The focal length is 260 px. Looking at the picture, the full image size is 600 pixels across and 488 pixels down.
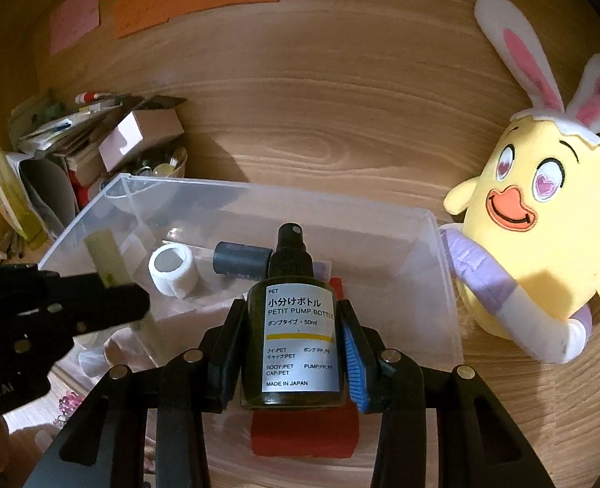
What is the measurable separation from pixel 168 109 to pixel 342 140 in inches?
7.58

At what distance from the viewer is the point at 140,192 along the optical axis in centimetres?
18.9

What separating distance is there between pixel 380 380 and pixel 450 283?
7.5cm

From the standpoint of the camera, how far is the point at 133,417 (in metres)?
0.049

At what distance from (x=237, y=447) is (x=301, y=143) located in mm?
261

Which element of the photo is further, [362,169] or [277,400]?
[362,169]

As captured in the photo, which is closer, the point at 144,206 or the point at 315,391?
the point at 315,391

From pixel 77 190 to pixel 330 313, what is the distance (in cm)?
31.0

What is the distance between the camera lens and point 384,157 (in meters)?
0.234

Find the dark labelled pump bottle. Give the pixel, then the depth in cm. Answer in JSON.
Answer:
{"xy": [294, 326], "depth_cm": 8.8}

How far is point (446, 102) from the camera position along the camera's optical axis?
0.580 feet

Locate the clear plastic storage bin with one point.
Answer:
(439,259)

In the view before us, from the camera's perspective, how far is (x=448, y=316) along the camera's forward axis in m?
0.104

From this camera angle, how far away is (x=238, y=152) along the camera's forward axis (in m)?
0.266

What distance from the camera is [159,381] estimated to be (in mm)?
66

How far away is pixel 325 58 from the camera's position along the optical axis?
0.180 meters

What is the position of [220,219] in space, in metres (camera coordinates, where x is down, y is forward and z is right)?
(-0.019, 0.193, -0.062)

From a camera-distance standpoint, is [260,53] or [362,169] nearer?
[260,53]

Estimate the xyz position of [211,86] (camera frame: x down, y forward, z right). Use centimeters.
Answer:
(-16.2, 21.6, -8.9)
